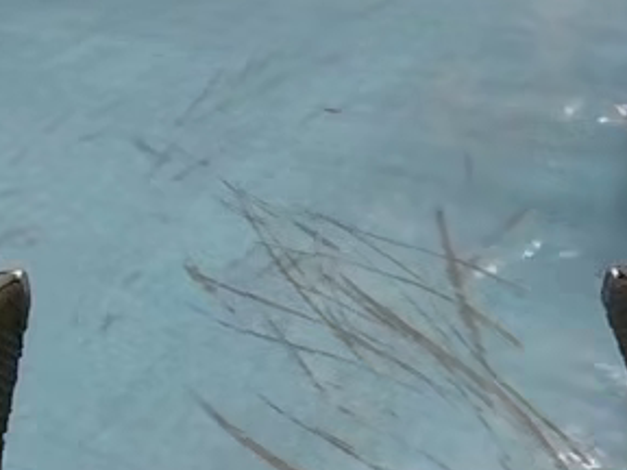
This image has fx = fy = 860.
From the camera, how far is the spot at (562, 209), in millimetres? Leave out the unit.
238
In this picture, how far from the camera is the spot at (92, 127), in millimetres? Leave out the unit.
290
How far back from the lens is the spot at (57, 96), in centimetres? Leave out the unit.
31.3
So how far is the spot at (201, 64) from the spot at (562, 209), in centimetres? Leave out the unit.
15.1
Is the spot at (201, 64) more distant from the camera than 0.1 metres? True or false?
true
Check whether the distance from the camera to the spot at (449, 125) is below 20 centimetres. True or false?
false
